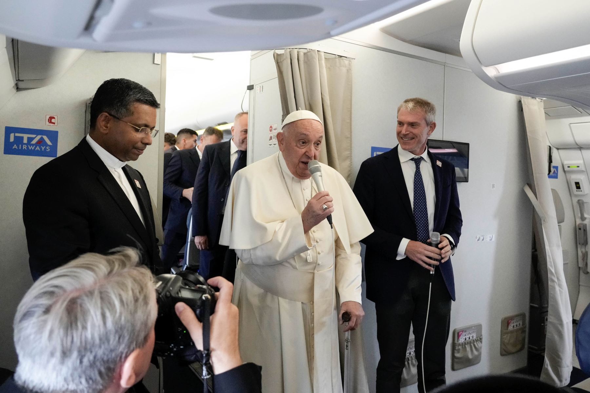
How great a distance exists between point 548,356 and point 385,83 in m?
3.10

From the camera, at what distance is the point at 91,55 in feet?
9.16

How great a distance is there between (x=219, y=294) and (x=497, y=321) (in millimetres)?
3998

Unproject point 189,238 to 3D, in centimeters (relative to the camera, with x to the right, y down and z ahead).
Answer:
(-110, 45, 470)

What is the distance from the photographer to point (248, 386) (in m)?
1.15

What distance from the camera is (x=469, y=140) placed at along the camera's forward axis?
4.19m

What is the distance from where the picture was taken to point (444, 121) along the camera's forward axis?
400 cm

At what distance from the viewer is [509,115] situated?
4.48 meters

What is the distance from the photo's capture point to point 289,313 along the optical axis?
2.46 m

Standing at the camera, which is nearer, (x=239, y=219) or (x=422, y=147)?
(x=239, y=219)

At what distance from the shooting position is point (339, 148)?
3338 mm

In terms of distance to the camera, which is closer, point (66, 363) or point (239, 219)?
point (66, 363)

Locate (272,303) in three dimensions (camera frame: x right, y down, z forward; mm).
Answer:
(-124, 592, 2473)

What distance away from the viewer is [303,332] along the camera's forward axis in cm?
246

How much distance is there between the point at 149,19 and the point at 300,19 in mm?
255

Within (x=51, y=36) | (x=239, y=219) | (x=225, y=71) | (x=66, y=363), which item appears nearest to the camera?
(x=51, y=36)

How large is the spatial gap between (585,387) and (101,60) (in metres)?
3.03

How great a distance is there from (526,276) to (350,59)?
3.02 metres

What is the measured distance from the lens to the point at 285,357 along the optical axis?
7.97ft

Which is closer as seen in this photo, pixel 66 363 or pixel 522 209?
pixel 66 363

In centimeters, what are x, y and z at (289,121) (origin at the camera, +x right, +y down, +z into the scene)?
(-3, -44, 263)

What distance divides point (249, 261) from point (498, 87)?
1614 millimetres

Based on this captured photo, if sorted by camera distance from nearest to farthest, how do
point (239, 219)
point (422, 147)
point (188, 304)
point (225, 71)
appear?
1. point (188, 304)
2. point (239, 219)
3. point (422, 147)
4. point (225, 71)
